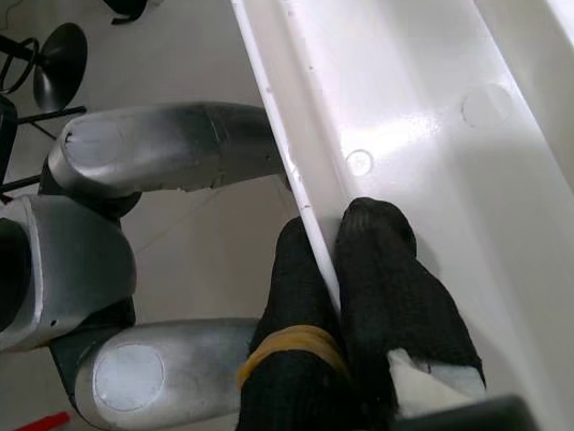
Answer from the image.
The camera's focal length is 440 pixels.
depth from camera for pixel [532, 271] Approximately 11.5cm
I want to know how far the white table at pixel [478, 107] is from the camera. Approximately 13.1cm
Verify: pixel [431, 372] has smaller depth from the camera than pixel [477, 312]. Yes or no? Yes
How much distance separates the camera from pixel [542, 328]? Approximately 11.2cm
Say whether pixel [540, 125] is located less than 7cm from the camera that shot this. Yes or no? No
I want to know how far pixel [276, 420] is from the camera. Approximately 6.5cm
